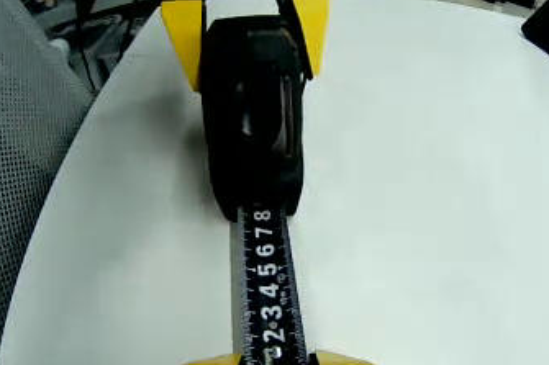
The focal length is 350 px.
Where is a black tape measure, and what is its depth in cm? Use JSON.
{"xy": [274, 334], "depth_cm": 12.6}
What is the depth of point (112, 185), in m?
0.198
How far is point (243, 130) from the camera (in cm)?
14.2
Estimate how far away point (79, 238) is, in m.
0.170
